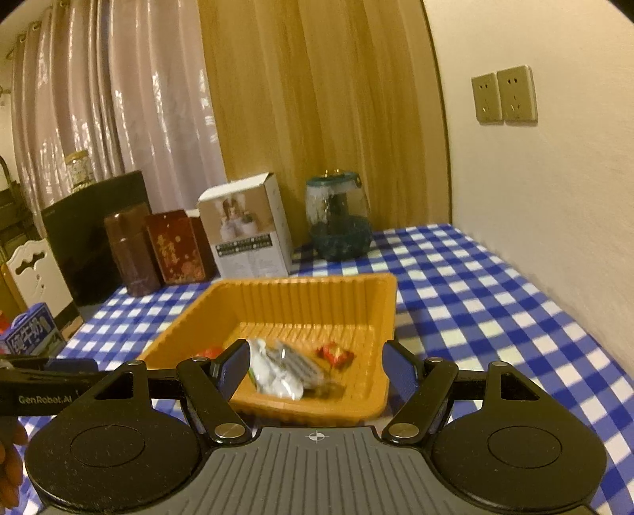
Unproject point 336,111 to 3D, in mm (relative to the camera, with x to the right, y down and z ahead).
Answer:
(41, -345, 560)

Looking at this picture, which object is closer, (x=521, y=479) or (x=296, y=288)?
(x=521, y=479)

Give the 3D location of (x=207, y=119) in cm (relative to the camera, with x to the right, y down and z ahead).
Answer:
(-55.5, -78.3, 127.8)

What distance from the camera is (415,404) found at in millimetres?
67

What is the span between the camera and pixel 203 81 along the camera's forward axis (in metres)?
1.187

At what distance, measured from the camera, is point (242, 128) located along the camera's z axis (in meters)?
0.566

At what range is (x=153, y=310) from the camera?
1.717ft

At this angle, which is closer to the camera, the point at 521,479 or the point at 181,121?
the point at 521,479

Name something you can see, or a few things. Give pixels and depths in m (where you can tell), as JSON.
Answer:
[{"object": "blue carton", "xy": [32, 329]}, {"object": "orange plastic tray", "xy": [337, 293], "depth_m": 0.385}]

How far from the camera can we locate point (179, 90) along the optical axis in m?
1.207

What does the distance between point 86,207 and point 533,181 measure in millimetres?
1064

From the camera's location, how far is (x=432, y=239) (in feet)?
1.962

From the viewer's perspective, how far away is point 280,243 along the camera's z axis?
53.8 centimetres

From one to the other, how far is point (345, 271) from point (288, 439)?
0.493m

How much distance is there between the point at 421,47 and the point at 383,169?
0.316 metres

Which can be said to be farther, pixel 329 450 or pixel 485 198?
pixel 485 198

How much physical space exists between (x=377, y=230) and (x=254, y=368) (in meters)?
0.473

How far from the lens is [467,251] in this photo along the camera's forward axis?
1.716ft
